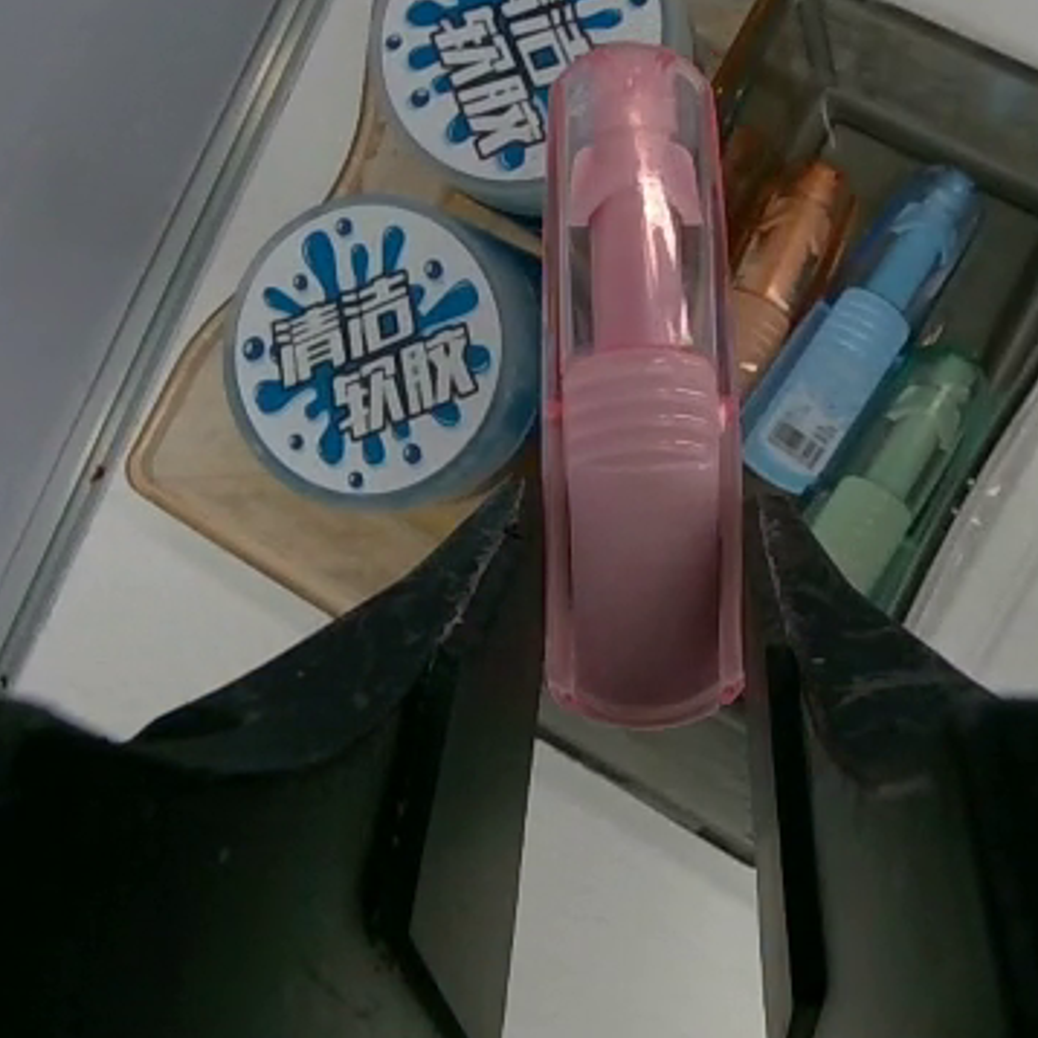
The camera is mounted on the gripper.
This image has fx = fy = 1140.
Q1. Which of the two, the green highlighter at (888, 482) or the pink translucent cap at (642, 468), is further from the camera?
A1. That would be the green highlighter.

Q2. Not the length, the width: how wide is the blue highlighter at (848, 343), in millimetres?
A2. I'd put it at 19 mm.

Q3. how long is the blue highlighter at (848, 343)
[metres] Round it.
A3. It comes to about 0.08 m.

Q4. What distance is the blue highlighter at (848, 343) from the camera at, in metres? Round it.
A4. 0.26 m, roughly.

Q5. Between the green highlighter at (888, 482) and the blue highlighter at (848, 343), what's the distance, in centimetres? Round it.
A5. My estimate is 3 cm.

